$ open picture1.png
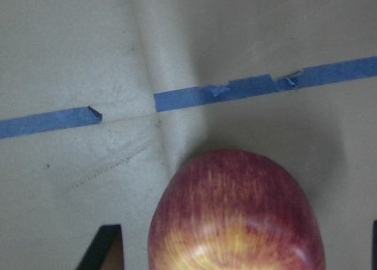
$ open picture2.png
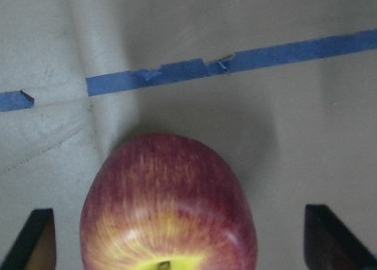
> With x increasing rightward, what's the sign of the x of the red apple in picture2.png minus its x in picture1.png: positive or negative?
Negative.
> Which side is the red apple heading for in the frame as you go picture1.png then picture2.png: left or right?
Left.
